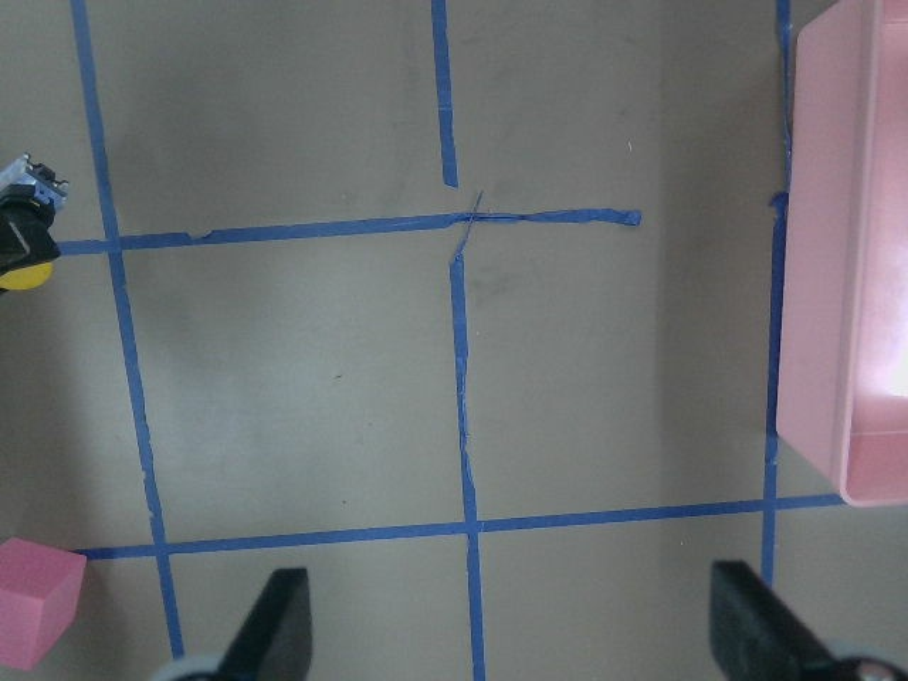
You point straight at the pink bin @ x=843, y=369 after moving 22.1 centimeters right and 1.6 centimeters up.
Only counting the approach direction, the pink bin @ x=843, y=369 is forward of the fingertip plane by 24.6 centimeters.
